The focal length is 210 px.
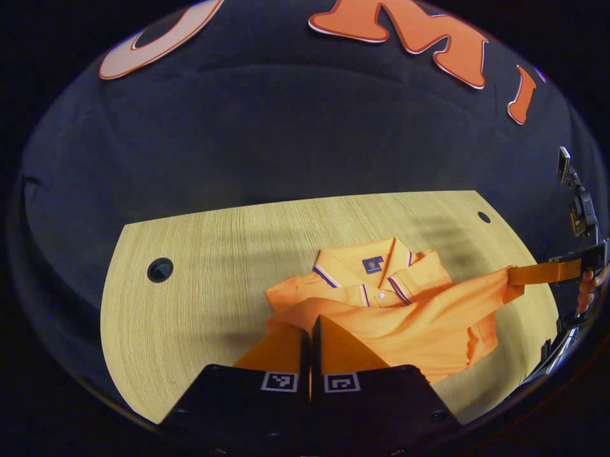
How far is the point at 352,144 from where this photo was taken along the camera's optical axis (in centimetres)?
33.5

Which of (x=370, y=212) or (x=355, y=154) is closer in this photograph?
(x=355, y=154)

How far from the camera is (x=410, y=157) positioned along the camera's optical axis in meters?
0.38

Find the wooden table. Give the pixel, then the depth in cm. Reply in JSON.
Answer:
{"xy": [203, 304], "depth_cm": 26.1}

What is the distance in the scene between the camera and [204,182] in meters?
0.34

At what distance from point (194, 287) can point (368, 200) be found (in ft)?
1.39

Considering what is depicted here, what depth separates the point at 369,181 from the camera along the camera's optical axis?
0.43m

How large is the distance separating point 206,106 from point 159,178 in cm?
17.7

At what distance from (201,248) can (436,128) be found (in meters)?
0.55

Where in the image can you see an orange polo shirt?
(406, 317)

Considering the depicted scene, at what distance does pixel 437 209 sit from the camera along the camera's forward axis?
1.534 feet

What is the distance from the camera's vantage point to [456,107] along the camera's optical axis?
260mm

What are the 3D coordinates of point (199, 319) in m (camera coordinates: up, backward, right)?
(-0.151, -0.242, -0.156)

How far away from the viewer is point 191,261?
1.043 feet

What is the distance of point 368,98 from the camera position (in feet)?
0.85

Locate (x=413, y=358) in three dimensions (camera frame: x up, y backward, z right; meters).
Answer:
(-0.192, -0.183, 0.140)

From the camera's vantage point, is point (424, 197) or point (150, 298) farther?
point (424, 197)

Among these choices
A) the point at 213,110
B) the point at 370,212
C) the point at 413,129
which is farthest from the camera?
the point at 370,212

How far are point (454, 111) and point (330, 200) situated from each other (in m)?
0.38
